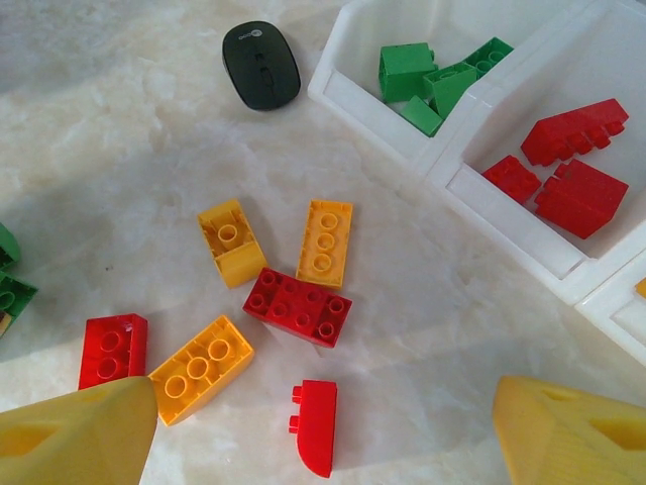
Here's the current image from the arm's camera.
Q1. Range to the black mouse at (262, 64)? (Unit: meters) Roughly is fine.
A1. approximately 0.33 m

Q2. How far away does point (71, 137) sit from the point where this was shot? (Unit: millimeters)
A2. approximately 344 mm

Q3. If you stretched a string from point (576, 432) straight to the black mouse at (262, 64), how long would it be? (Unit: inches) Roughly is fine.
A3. approximately 13 in

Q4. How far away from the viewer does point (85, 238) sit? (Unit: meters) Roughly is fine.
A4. approximately 0.30 m

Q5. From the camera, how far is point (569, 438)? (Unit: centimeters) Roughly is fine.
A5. approximately 7 cm

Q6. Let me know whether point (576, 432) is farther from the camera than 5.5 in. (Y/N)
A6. N

